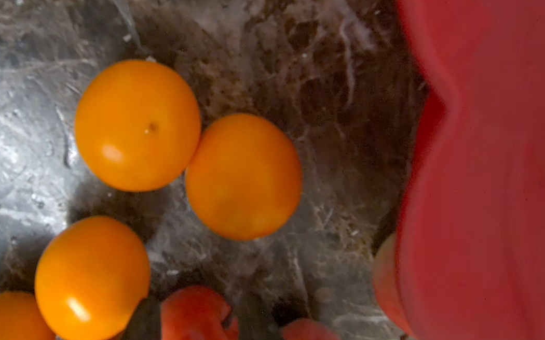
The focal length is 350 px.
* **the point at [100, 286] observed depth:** 9.2 centimeters
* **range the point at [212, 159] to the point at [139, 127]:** 2.2 centimeters
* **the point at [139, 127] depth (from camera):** 7.6 centimeters
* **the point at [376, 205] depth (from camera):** 14.4 centimeters
